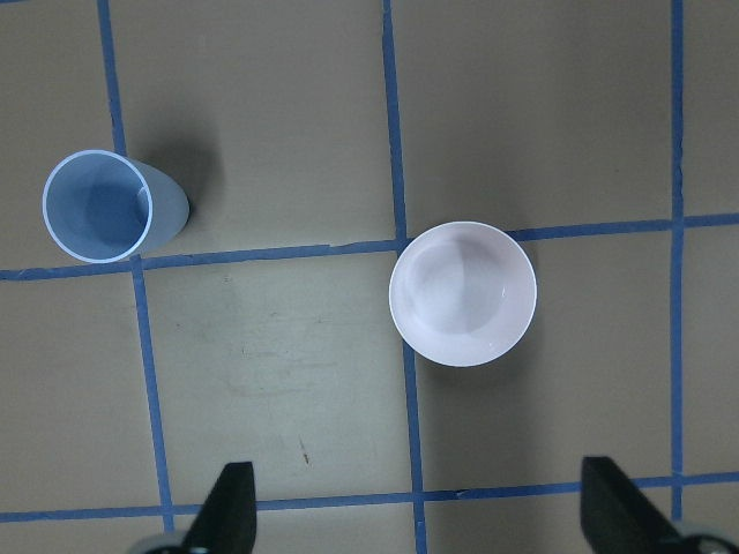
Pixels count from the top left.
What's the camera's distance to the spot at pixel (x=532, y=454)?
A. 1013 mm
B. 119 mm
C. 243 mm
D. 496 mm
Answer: D
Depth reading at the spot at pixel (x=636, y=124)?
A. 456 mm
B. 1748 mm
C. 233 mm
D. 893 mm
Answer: A
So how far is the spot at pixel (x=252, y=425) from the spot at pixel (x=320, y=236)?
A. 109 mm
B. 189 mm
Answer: B
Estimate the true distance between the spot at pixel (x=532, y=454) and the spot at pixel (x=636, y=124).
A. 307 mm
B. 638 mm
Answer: A
